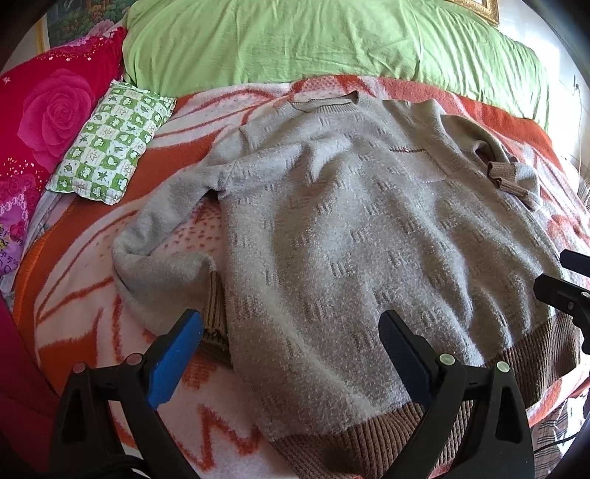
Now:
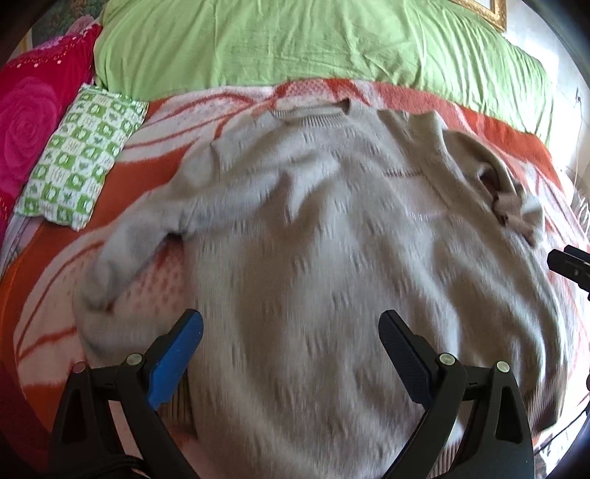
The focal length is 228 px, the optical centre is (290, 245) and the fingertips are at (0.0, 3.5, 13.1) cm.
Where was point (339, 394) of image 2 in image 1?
[362, 309]
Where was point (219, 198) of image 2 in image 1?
[252, 163]
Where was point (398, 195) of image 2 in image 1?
[403, 165]
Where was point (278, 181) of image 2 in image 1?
[301, 152]
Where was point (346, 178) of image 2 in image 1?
[357, 152]
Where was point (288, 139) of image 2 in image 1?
[307, 122]
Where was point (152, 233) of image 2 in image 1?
[194, 189]
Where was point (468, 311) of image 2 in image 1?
[471, 252]
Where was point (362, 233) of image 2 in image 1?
[373, 190]
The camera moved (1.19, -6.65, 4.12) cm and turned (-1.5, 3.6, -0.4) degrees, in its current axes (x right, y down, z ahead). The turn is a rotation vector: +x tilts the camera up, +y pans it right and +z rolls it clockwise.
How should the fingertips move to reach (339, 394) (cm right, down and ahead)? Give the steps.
In image 1: (362, 309)
Lens distortion: too large to triangulate
Estimated depth ≈ 14.9 cm
Right of the camera ≈ 3.8 cm
Down from the camera ≈ 11.7 cm
From the fingertips = (right, down, depth) - fingertips = (3.8, 11.7, 14.9) - (0.0, 3.5, 13.1) = (3.8, 8.2, 1.8) cm
Between the fingers? no
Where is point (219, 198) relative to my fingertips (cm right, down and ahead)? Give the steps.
In image 1: (252, 163)
Lens distortion: too large to triangulate
Estimated depth ≈ 25.0 cm
Right of the camera ≈ -8.1 cm
Down from the camera ≈ -5.4 cm
From the fingertips = (right, down, depth) - fingertips = (-8.1, -5.4, 25.0) - (0.0, 3.5, 13.1) = (-8.1, -8.9, 11.9) cm
Between the fingers? no
